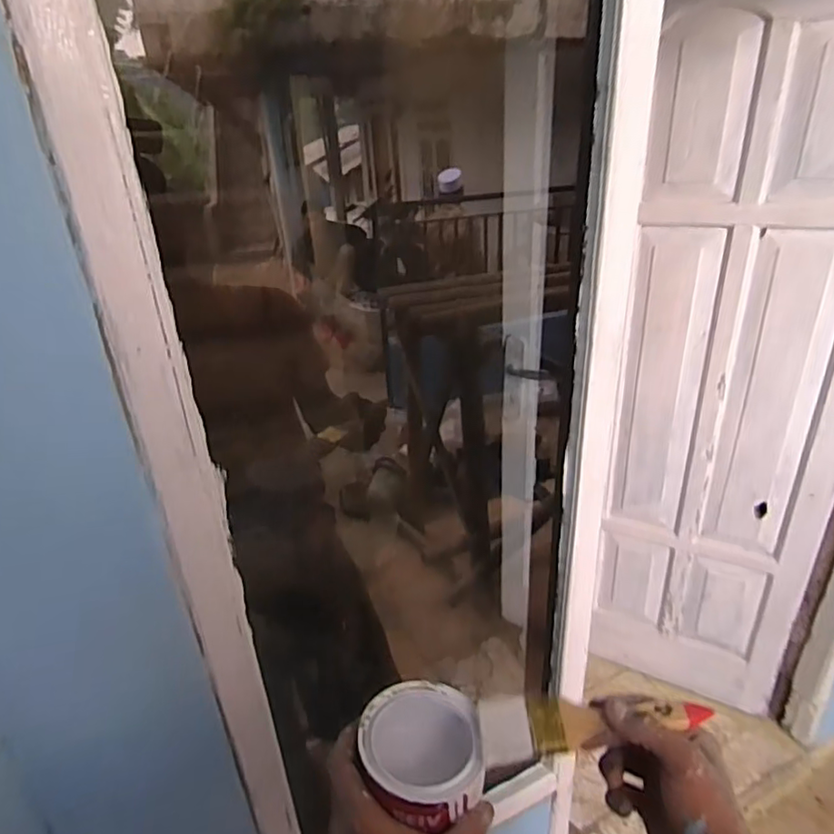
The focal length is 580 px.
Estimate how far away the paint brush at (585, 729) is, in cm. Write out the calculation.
Edge pixels: (481, 754), (712, 708)
Physical span across the view ≈ 18.7 cm
Span in pixels = √((712 − 481)² + (754 − 708)²) = 236 px
Distance = focal length × physical span ÷ span in pixels = 580 × 18.7 ÷ 236 = 46.0 cm
